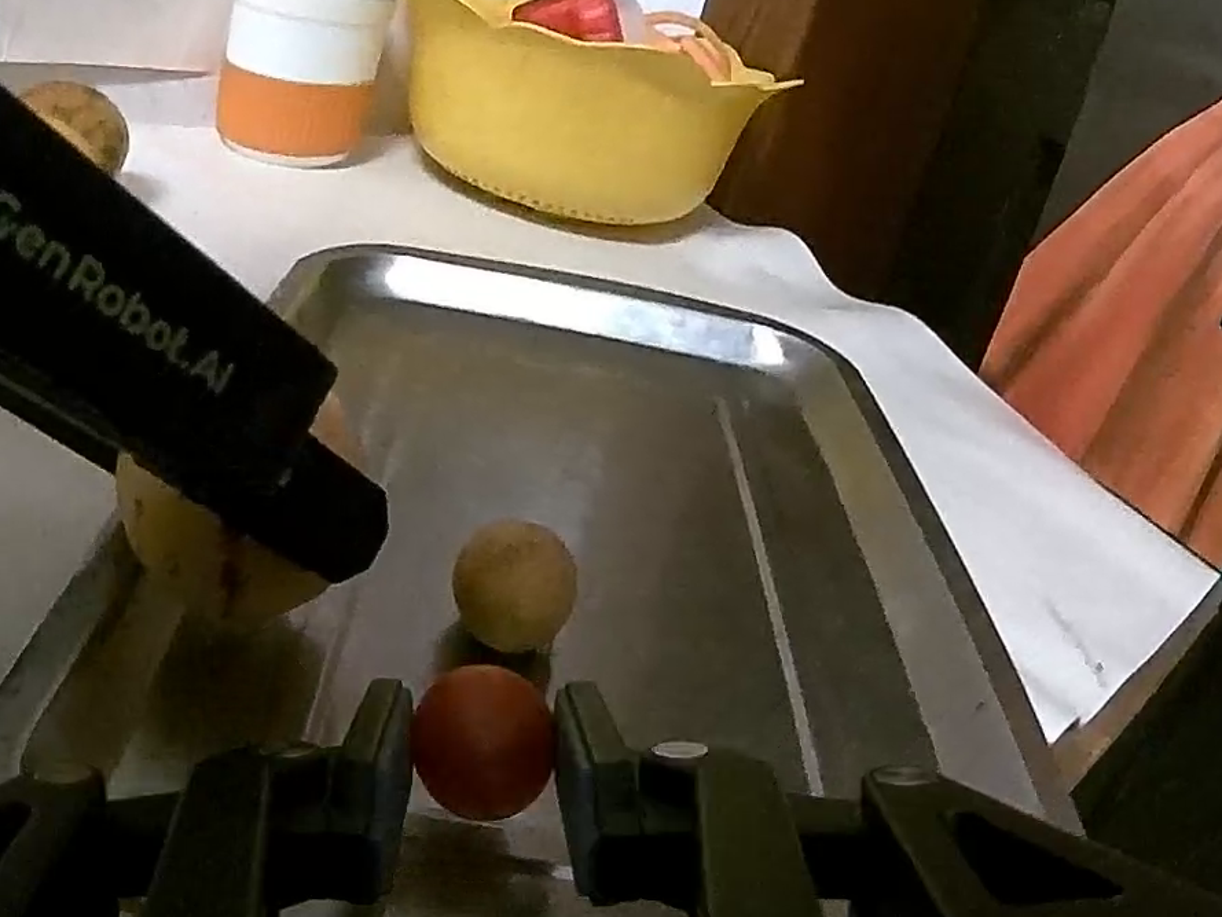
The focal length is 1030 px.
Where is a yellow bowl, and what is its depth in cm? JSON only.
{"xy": [582, 132], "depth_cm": 46.0}
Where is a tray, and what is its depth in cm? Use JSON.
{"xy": [781, 604], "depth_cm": 25.2}
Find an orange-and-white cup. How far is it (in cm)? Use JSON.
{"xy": [307, 32], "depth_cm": 45.3}
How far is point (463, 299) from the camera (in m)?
0.375
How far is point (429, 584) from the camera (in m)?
0.232
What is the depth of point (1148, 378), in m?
0.617
